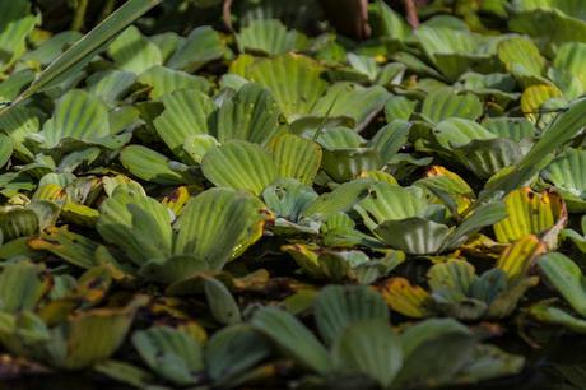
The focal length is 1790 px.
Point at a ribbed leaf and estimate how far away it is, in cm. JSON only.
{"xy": [94, 334], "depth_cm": 111.3}
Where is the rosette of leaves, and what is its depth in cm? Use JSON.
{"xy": [181, 233], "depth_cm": 125.1}
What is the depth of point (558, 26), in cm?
164.1
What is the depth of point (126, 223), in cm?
126.5
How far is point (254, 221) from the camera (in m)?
1.257
